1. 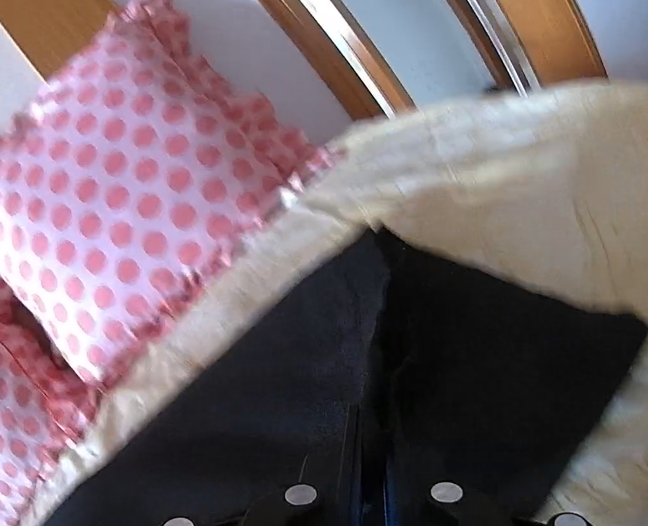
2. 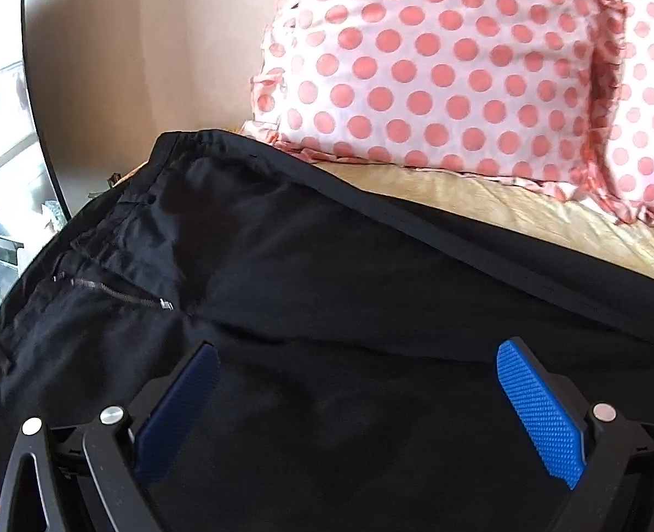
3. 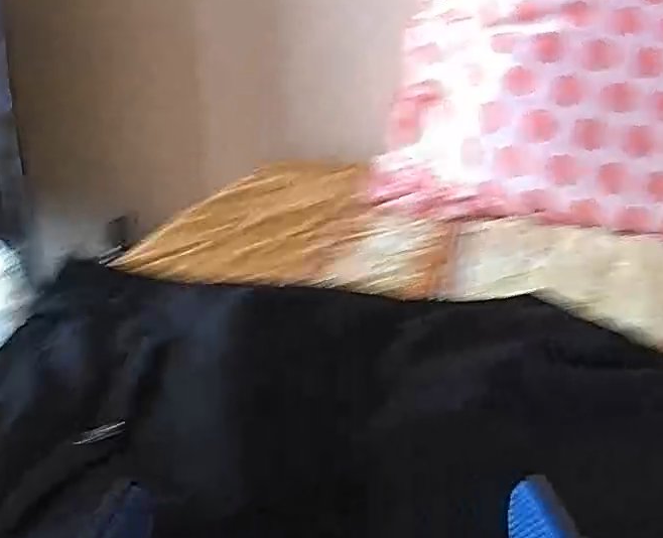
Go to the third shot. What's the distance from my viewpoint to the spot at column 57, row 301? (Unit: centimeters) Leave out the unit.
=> 34.8
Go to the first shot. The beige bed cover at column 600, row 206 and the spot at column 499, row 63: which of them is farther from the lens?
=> spot at column 499, row 63
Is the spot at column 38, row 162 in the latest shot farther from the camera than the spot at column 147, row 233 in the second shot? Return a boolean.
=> True
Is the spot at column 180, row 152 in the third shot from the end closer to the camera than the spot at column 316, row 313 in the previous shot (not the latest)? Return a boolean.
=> False
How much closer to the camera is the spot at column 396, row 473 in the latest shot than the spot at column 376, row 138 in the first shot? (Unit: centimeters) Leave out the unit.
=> 17.8
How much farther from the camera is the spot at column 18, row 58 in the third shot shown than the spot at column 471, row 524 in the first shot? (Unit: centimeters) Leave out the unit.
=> 75.5
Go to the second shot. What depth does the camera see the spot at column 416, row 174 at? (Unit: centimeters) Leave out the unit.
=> 37.7
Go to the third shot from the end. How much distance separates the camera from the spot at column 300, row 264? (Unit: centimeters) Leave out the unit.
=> 30.2
